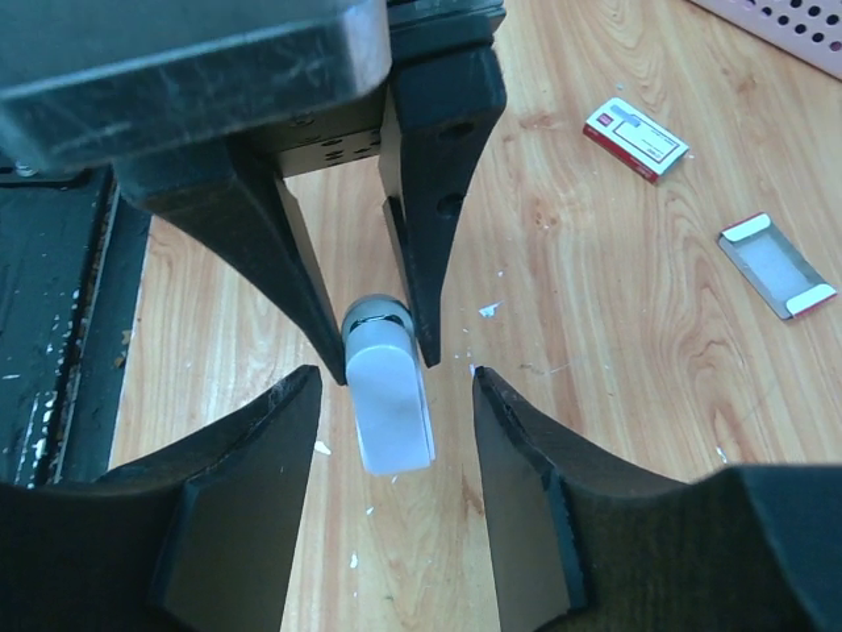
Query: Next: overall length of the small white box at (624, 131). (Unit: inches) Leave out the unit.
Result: 2.7
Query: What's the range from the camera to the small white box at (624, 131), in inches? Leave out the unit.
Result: 14.9
